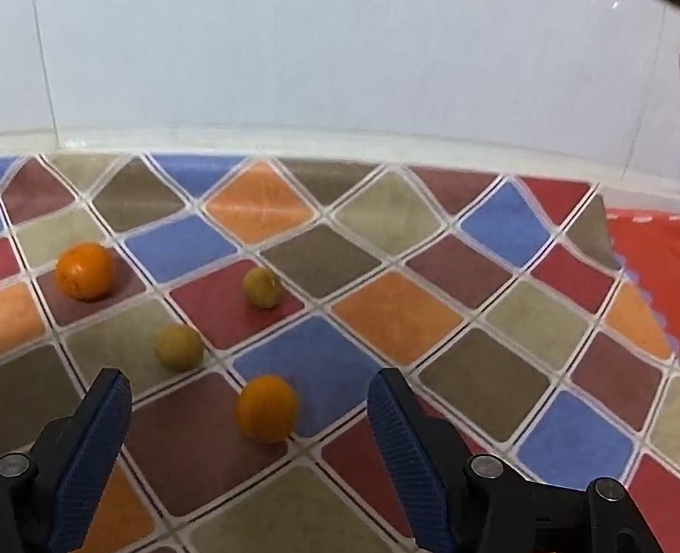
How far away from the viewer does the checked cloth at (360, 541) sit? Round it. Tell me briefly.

Along the camera's viewing axis, the checked cloth at (360, 541) is 7 inches out.

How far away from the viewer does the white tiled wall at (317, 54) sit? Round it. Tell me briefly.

Along the camera's viewing axis, the white tiled wall at (317, 54) is 13 inches out.

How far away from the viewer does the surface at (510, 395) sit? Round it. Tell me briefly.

Along the camera's viewing axis, the surface at (510, 395) is 10 inches out.

